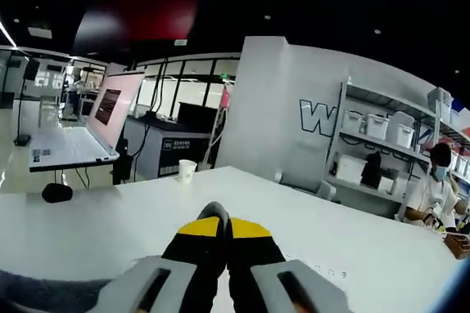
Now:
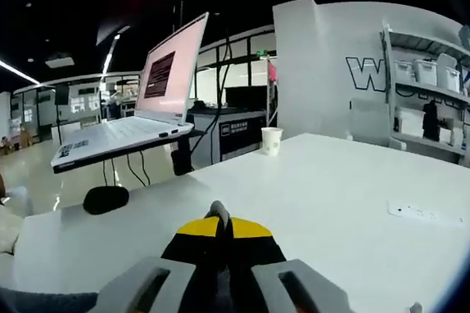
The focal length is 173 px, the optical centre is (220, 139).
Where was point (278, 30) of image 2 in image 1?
[243, 60]
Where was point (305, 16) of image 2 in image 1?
[273, 53]
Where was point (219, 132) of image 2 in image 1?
[162, 146]
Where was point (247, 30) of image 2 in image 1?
[216, 52]
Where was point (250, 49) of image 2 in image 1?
[214, 70]
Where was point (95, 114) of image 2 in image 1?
[55, 95]
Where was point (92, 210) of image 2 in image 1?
[48, 199]
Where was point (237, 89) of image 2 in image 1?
[190, 106]
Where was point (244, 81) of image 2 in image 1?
[199, 99]
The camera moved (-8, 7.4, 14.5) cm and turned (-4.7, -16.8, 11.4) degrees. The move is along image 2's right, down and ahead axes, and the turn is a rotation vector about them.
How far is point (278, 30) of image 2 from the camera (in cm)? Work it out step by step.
Same point in image 1: (243, 60)
Lens distortion: too large to triangulate
Depth by eye ≈ 218.2 cm
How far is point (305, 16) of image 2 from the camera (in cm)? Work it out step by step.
Same point in image 1: (273, 53)
Lens distortion: too large to triangulate
Depth by eye ≈ 181.3 cm
